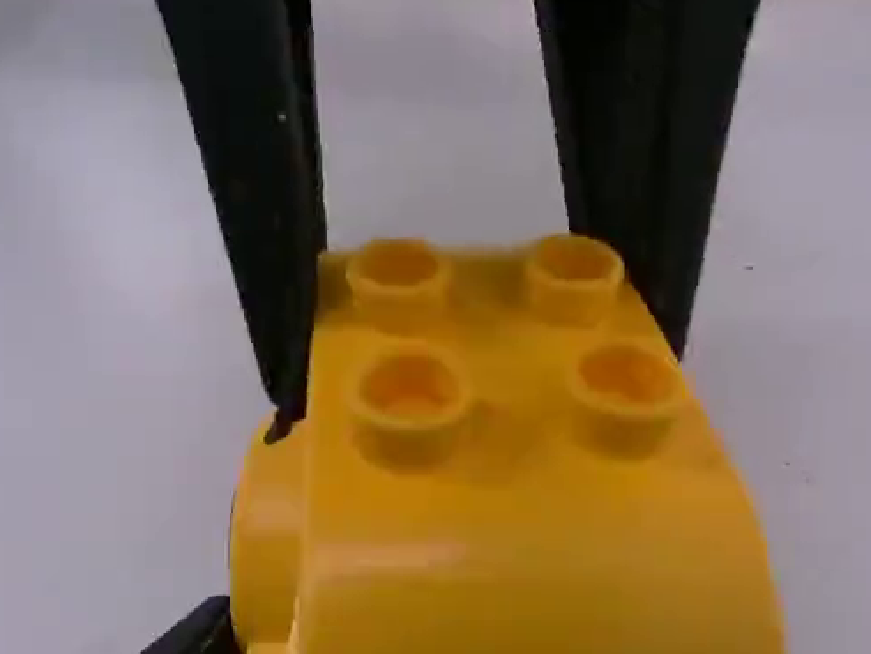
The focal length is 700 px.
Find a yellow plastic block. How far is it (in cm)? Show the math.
Position in the image: (539, 605)
Edge pixels: (303, 523), (753, 514)
Size in the image = √((753 - 303)² + (523 - 514)²) = 450 px
True size ≈ 3.7 cm
Distance = focal length × true size / size in the image = 700 × 3.7 / 450 = 5.8 cm
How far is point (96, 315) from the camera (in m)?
0.17
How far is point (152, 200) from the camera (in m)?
0.20
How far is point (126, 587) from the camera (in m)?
0.12
